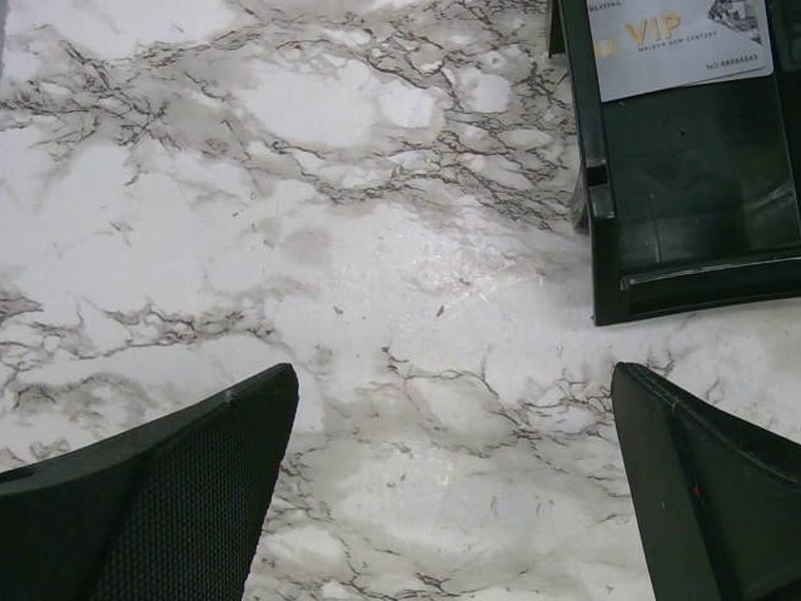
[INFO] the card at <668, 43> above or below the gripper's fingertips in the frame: Above
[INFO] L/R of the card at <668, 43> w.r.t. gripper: Right
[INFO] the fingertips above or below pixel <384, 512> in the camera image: Above
